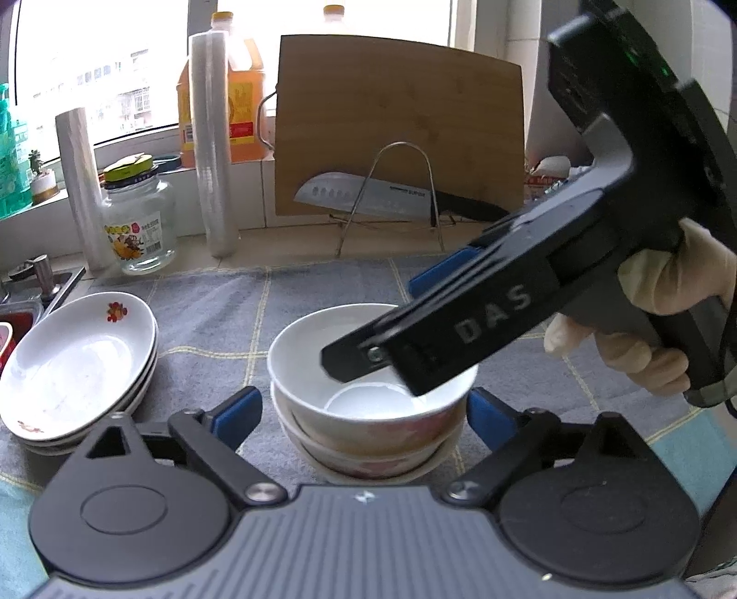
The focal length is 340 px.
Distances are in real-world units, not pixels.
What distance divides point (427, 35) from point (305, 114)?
0.385 meters

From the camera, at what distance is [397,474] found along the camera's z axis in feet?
0.504

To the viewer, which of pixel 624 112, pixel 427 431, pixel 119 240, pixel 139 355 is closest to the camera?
pixel 624 112

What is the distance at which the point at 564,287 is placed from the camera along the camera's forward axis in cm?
7.7

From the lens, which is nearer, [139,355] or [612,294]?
[612,294]

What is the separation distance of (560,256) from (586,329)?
0.069m

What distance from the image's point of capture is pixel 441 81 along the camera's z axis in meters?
0.385

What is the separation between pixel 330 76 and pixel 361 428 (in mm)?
414

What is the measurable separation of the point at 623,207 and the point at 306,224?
484 millimetres

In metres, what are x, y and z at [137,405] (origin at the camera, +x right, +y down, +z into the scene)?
(-0.183, 0.078, 0.223)

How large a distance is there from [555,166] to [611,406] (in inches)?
16.23

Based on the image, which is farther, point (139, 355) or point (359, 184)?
point (359, 184)

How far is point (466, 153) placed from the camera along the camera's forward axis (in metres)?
0.422

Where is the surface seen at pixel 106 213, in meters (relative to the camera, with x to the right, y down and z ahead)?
(-0.334, -0.122, 0.336)

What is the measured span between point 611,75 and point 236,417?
17.3cm

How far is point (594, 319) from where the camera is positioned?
116 mm

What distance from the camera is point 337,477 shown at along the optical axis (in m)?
0.159

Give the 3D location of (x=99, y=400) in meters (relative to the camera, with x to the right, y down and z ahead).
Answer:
(-0.217, 0.075, 0.210)

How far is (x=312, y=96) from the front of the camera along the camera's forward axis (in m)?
0.367

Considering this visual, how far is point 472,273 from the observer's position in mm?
96

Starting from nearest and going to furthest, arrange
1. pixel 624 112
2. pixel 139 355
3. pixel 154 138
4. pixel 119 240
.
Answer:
pixel 624 112
pixel 139 355
pixel 119 240
pixel 154 138

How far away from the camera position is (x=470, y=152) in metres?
0.422

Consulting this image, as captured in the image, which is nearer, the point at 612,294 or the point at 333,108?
the point at 612,294
